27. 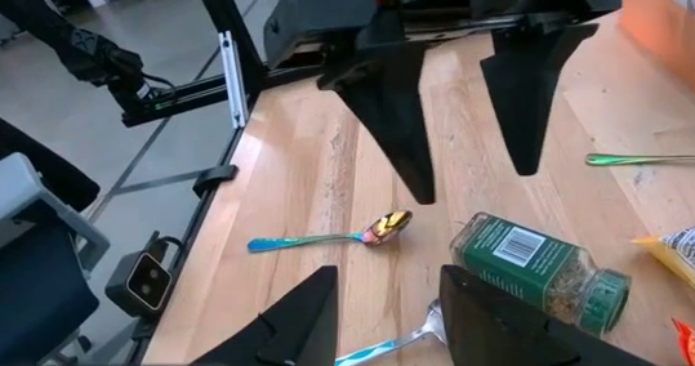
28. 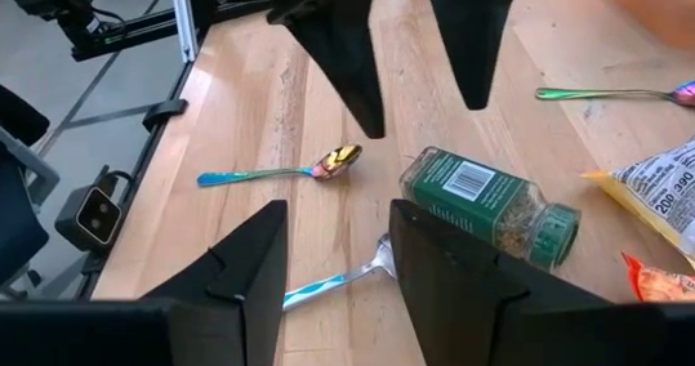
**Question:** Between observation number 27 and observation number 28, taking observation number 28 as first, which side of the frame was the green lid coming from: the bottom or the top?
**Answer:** the top

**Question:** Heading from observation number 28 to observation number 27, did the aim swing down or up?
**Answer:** up

